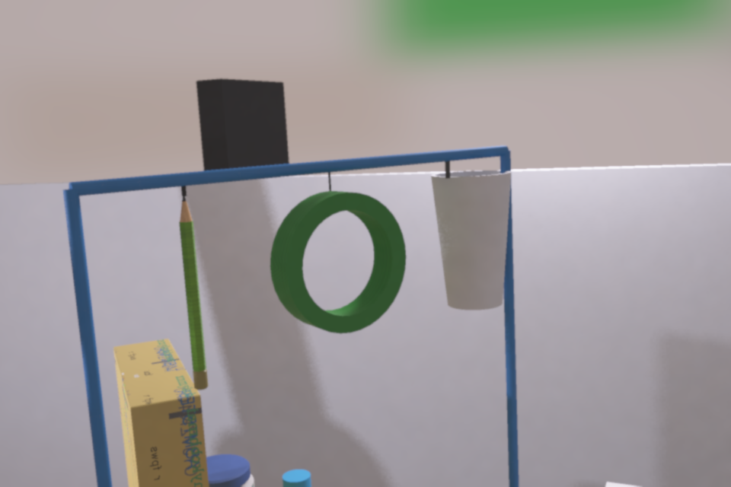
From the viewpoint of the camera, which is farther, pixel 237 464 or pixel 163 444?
pixel 237 464

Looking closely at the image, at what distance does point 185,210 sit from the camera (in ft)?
1.640

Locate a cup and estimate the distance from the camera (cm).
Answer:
[473,235], 62.3 cm

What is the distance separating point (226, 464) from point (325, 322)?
0.383 metres

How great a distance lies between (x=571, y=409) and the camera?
109.9 centimetres

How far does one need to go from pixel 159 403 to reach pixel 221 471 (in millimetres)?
257

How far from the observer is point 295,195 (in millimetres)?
1209

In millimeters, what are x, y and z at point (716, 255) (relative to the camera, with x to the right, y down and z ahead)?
(454, 15, 993)

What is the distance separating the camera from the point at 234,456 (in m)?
0.871

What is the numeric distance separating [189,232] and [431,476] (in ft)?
2.694

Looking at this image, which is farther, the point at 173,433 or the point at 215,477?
the point at 215,477

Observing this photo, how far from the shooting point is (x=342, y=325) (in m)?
0.549

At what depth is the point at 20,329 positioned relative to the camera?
4.860 ft

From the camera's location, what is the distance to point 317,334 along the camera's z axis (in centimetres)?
123.5

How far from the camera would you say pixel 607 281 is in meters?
1.050

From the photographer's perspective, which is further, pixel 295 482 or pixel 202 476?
pixel 295 482

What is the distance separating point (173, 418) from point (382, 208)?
0.240m

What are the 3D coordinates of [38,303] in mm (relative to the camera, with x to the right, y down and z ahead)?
(-618, 114, 1452)
